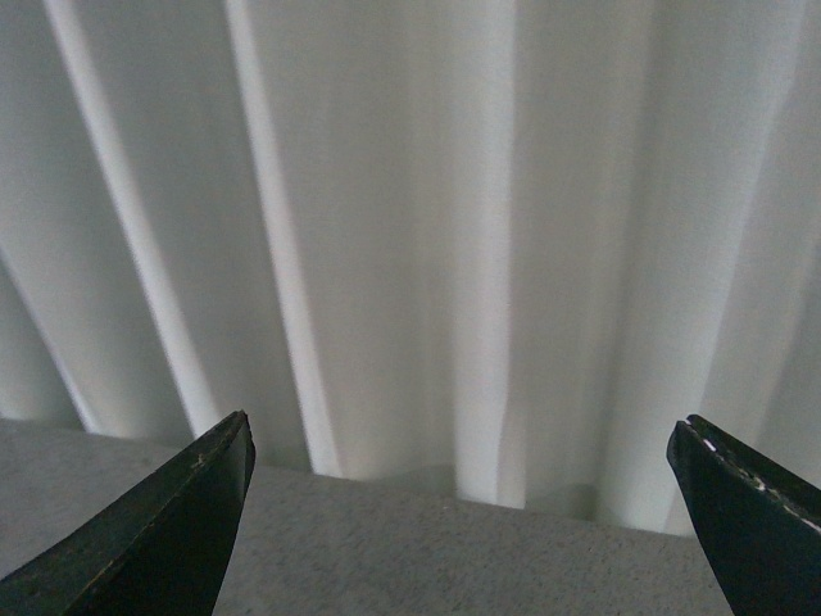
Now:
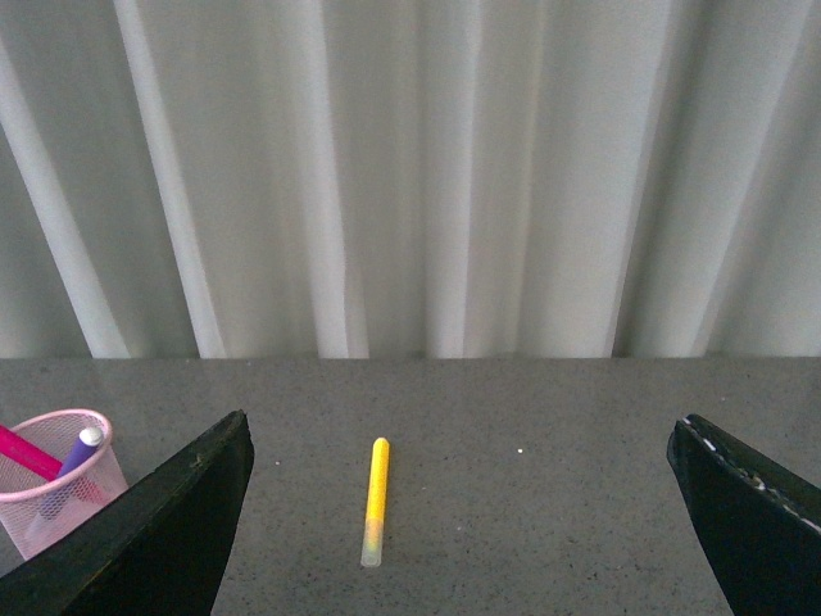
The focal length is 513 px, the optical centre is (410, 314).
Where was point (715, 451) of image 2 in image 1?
on the gripper
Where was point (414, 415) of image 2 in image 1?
out of view
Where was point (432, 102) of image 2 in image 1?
[666, 180]
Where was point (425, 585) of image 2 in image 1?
out of view
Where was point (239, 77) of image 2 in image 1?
[384, 144]
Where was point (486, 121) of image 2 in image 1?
[762, 215]
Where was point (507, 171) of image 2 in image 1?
[780, 288]
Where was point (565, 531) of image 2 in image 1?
out of view
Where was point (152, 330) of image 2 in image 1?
[261, 430]
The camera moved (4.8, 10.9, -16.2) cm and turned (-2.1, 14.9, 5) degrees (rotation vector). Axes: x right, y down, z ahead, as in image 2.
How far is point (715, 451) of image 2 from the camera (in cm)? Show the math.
Same point in image 1: it moves with the camera, so can't triangulate
Estimated depth ≈ 8.6 cm
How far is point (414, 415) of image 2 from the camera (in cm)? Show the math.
Same point in image 1: out of view, so can't triangulate
Estimated depth ≈ 55.7 cm
